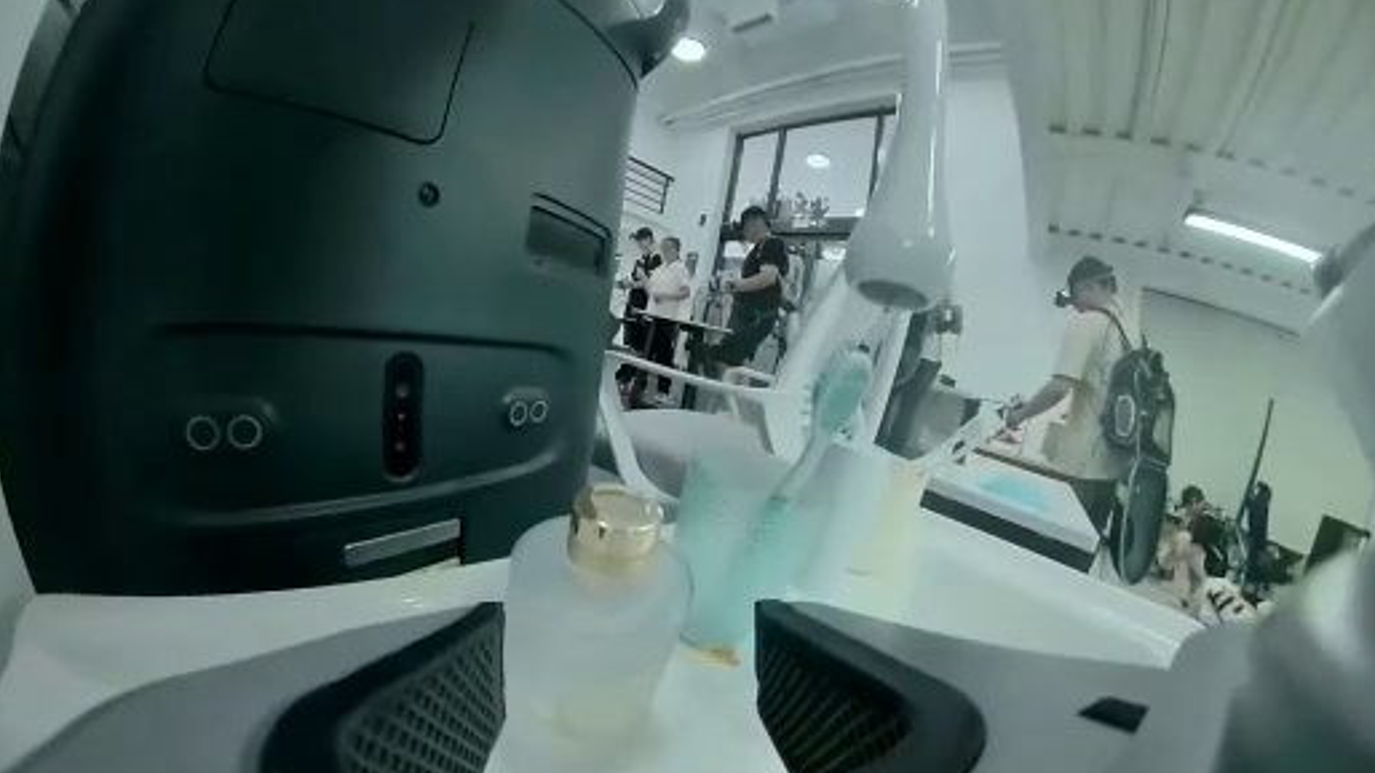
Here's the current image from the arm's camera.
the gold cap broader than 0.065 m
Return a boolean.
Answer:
False
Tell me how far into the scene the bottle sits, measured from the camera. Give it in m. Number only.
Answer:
0.119
